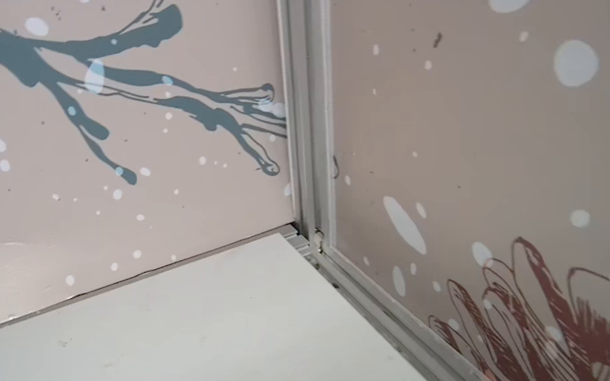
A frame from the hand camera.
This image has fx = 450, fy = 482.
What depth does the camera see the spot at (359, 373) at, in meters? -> 0.345 meters
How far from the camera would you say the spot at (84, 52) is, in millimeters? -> 441 millimeters
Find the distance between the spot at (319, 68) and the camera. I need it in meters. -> 0.505 meters
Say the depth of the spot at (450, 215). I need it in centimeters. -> 39.7 centimeters
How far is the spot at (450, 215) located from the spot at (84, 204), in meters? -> 0.367 meters
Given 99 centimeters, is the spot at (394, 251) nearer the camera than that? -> yes
